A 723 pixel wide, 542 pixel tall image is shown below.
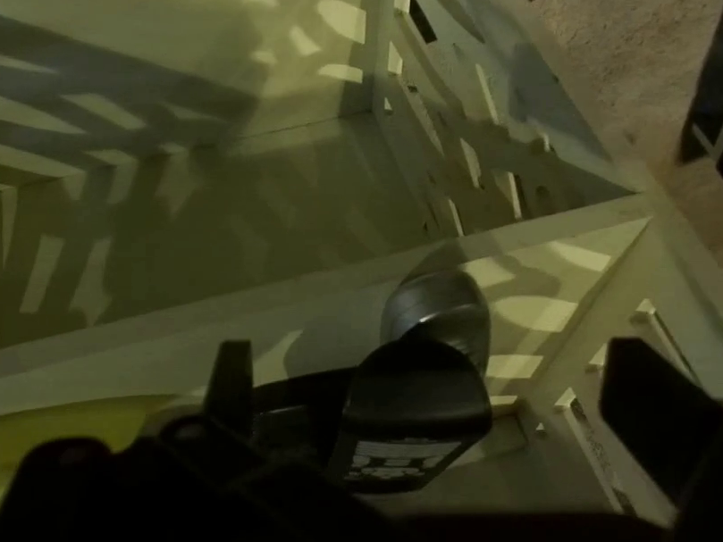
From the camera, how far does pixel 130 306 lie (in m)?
0.496

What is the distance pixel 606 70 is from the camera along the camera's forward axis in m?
1.386

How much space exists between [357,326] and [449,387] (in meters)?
0.060

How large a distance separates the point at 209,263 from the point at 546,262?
31.8 centimetres

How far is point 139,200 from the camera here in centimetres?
55.2

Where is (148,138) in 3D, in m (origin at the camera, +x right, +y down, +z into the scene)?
(-0.184, -0.115, 0.555)

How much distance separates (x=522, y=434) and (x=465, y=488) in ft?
0.174

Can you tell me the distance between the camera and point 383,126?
1.940ft

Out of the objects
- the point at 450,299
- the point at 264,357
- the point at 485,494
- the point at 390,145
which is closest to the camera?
the point at 450,299

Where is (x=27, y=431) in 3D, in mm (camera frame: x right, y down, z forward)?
(-127, 61, 239)

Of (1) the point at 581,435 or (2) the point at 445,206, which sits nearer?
(1) the point at 581,435

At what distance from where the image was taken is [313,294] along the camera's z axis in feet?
0.779

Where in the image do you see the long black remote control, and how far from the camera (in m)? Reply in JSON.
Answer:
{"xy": [416, 404], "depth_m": 0.215}

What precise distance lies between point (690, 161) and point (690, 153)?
0.040 metres

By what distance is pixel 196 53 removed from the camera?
50.1 cm

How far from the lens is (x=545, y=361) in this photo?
376 millimetres

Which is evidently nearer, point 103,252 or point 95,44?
point 95,44

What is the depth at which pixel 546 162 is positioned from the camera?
1.099 feet
